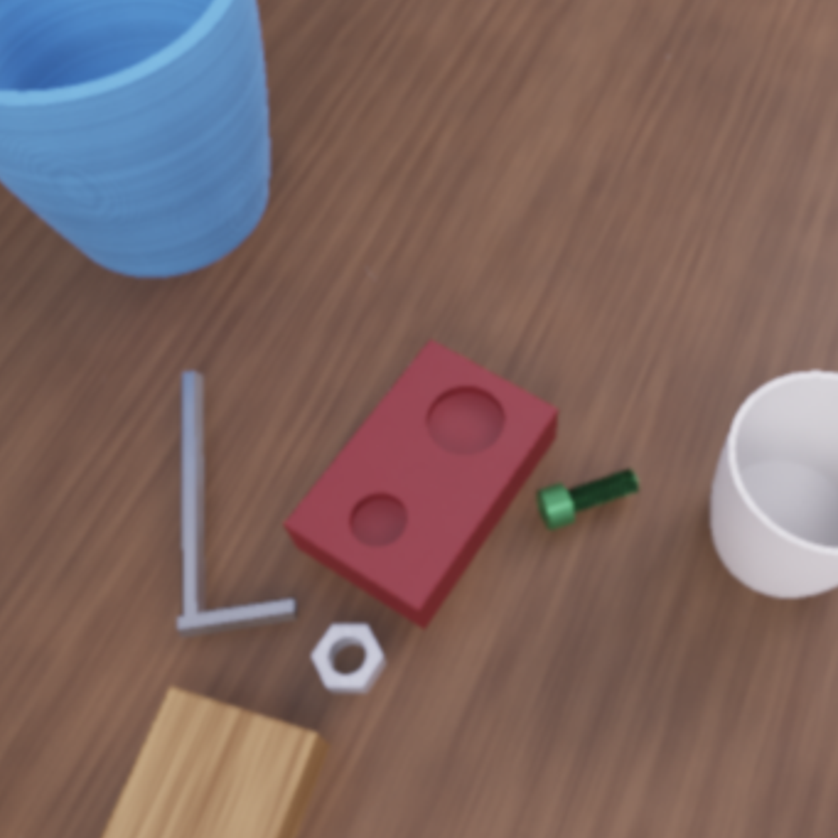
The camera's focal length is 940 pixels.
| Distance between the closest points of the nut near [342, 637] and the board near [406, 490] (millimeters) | 9 |
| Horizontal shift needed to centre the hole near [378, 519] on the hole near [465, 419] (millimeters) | 38 |
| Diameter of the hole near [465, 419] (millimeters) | 22 |
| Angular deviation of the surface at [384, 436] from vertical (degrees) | 90 |
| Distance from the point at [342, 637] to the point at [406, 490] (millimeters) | 43 |
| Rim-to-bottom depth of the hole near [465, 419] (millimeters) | 4 |
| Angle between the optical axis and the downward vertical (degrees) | 28 |
